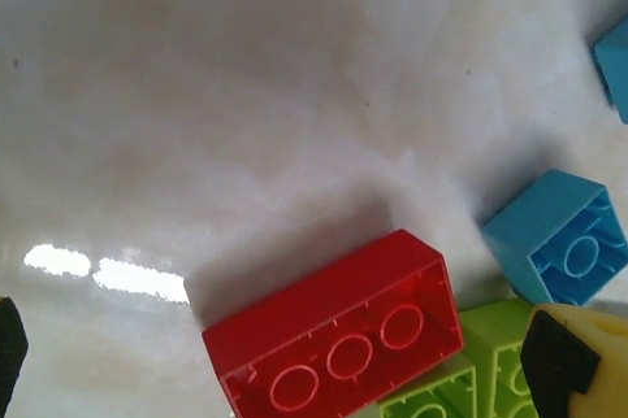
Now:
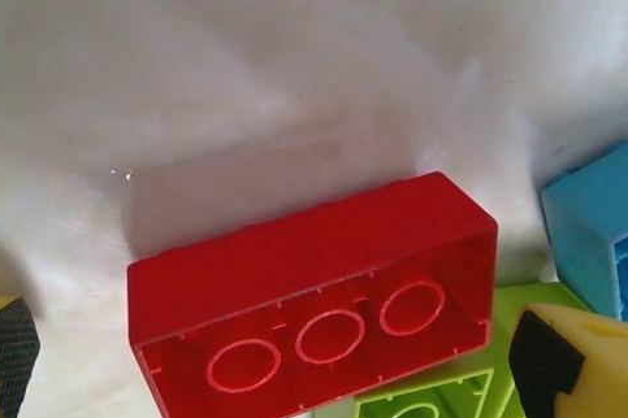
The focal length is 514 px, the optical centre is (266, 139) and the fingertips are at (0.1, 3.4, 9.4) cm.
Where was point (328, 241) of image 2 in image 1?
[334, 288]
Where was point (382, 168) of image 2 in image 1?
[364, 233]
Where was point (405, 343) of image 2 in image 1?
[404, 355]
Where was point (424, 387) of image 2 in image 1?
[426, 388]
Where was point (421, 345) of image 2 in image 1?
[417, 355]
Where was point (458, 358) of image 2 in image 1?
[445, 361]
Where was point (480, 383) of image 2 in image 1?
[468, 380]
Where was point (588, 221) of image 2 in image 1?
[512, 244]
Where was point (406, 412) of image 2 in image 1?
[420, 413]
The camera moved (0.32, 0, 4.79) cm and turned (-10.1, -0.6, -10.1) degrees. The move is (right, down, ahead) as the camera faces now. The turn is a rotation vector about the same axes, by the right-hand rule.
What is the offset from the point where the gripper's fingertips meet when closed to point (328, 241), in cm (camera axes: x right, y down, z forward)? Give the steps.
Same point in image 1: (334, 288)
Lens distortion: small
Corrected for the turn = (334, 288) rotated by (10.1, 0.6, 10.1) degrees = (318, 204)
Parallax in y = 204 - 241 = -37 px
Pixels from centre = 204 - 139 = 65 px
Depth = (focal length * move down - pixels from centre * move ahead) / parallax = (514 * 0 - 65 * 4.79) / (-37) = (0 - 311.35) / (-37) = -311.35 / (-37) = 8.4 cm
Right of the camera = (x - centre x) * depth / focal length = (328 - 266) * 8.4 / 514 = 1.0 cm
Down from the camera = (y - centre y) * depth / focal length = (241 - 139) * 8.4 / 514 = 1.7 cm
Offset = (right, down, depth) - fingertips = (1.0, 1.7, 8.4) - (0.1, 3.4, 9.4) = (0.9, -1.7, -1.0) cm
If I closed now, would that point be between the fingertips? no
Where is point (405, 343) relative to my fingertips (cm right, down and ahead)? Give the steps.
Same point in image 1: (404, 355)
Lens distortion: small
Corrected for the turn = (404, 355) rotated by (10.1, 0.6, 10.1) degrees = (371, 275)
Parallax in y = 275 - 343 = -68 px
Pixels from centre = 275 - 139 = 136 px
Depth = (focal length * move down - pixels from centre * move ahead) / parallax = (514 * 0 - 136 * 4.79) / (-68) = (0 - 651.44) / (-68) = -651.44 / (-68) = 9.6 cm
Right of the camera = (x - centre x) * depth / focal length = (405 - 266) * 9.6 / 514 = 2.6 cm
Down from the camera = (y - centre y) * depth / focal length = (343 - 139) * 9.6 / 514 = 3.8 cm
Offset = (right, down, depth) - fingertips = (2.6, 3.8, 9.6) - (0.1, 3.4, 9.4) = (2.5, 0.4, 0.2) cm
If I closed now, would that point be between the fingertips? maybe
